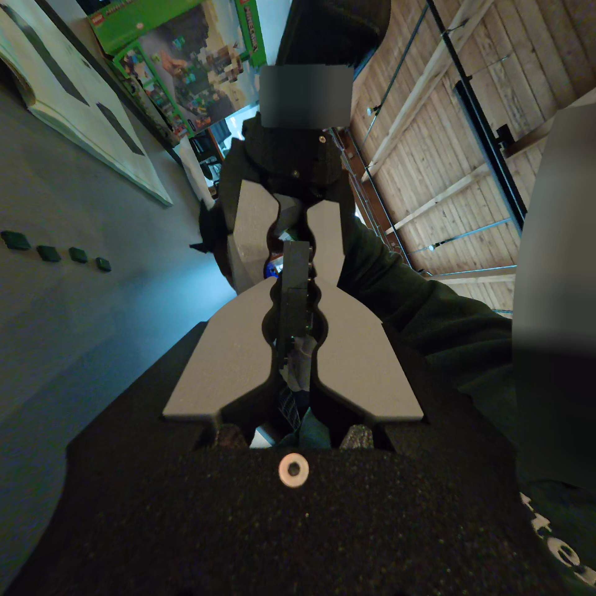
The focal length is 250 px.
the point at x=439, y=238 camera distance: 427.4 centimetres.
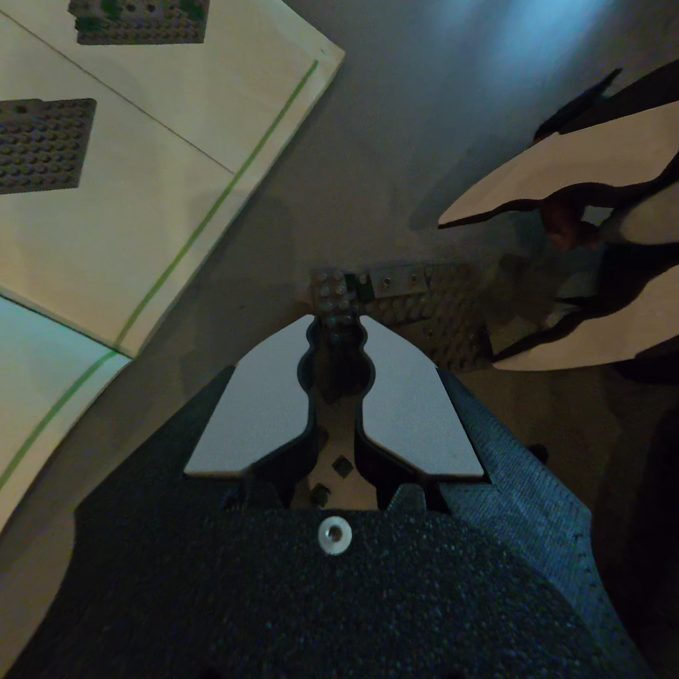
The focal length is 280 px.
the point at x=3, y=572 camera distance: 11.3 centimetres.
